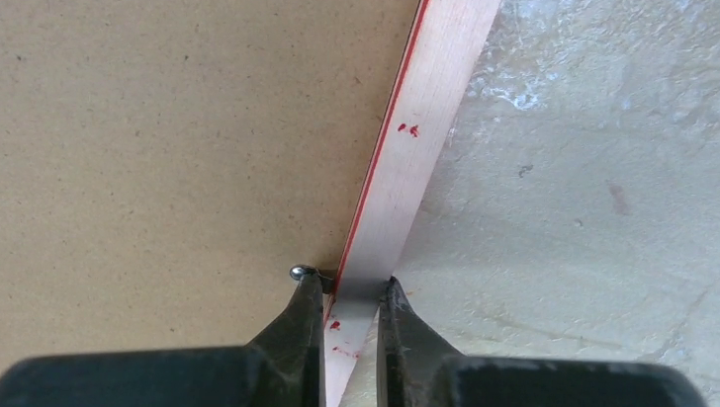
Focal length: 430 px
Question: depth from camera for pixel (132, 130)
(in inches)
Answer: about 5.1 in

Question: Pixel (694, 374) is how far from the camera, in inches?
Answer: about 7.7 in

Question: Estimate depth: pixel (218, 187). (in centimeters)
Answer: about 14.1 cm

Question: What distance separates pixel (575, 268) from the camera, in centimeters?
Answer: about 16.1 cm

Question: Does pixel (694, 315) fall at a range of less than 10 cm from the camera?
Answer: no

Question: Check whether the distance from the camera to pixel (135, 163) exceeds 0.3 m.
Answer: no

